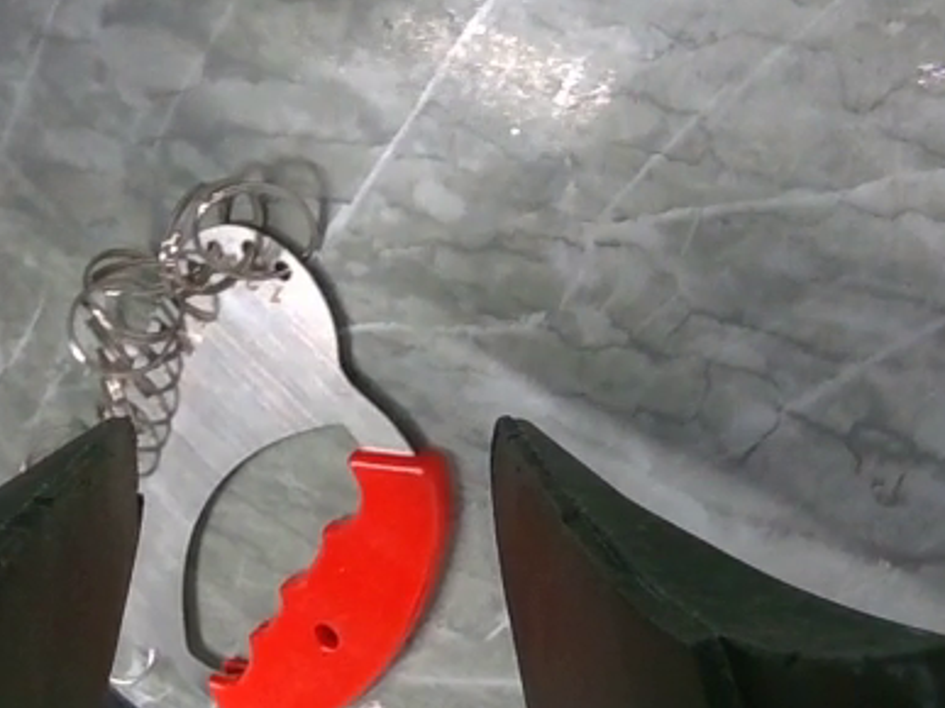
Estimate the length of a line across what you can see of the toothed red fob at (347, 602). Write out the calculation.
Physical size ≈ 2.8 cm
Endpoints: (302, 574), (410, 641)
Size in pixels = sqrt((410 - 302)^2 + (641 - 574)^2) = 127 px
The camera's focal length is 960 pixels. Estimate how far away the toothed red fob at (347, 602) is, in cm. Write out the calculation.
Distance = focal length * physical size / size in pixels = 960 * 2.8 / 127 = 21.2 cm
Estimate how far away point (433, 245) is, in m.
0.168
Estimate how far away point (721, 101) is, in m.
0.132
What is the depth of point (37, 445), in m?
0.271
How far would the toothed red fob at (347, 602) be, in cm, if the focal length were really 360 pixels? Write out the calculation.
Distance = focal length * physical size / size in pixels = 360 * 2.8 / 127 = 7.9 cm
